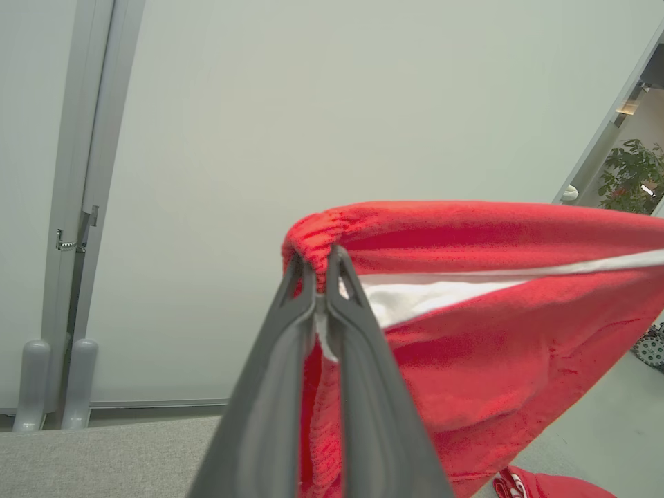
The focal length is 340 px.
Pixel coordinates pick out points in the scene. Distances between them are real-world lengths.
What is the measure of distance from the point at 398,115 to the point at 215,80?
284mm

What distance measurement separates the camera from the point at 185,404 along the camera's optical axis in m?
0.68

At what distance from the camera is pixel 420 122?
56.1cm

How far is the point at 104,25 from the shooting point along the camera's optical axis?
332 mm

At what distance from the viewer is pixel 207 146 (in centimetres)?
44.9

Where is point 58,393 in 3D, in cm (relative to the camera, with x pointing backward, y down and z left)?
(-53.4, 24.6, 46.3)

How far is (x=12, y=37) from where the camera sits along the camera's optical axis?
30.4 centimetres

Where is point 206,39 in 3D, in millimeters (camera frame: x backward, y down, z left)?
(-384, -252, 150)

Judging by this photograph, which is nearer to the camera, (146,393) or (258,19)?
(258,19)

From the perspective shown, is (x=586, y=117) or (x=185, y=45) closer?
(x=185, y=45)

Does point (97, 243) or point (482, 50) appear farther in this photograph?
point (482, 50)

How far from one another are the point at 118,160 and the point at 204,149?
0.359 feet

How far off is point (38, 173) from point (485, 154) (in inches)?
27.91

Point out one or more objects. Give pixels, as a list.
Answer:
- garment [489,333]

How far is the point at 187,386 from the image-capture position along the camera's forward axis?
0.66 metres

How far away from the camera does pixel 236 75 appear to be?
419 mm

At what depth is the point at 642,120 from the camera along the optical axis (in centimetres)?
300.1

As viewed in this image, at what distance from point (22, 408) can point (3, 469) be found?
0.36 meters
